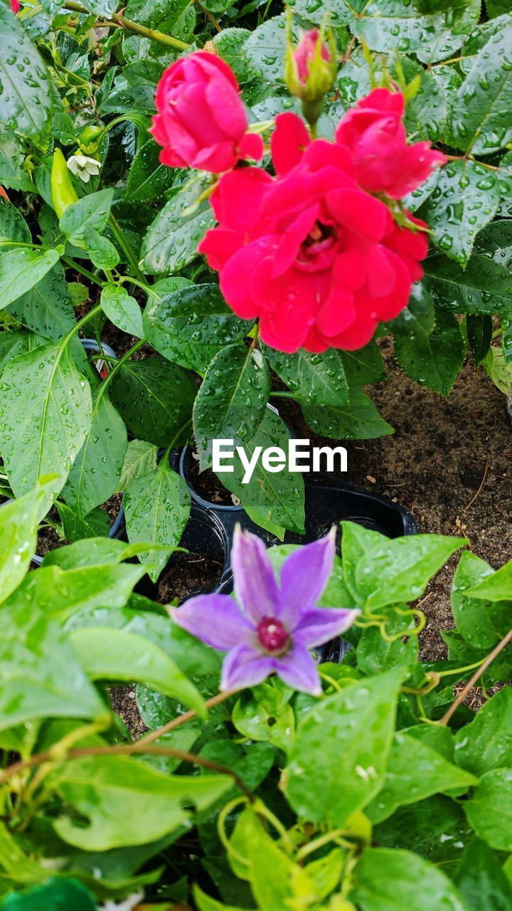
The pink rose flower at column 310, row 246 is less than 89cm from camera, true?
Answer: yep
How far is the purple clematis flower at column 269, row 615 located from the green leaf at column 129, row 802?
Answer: About 9.0cm apart.
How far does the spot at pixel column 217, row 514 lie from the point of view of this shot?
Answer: Roughly 86.6cm.
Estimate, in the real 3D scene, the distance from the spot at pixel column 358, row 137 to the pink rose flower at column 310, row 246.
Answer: It's about 4.6cm.
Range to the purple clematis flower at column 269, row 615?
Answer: That's 33.9cm.
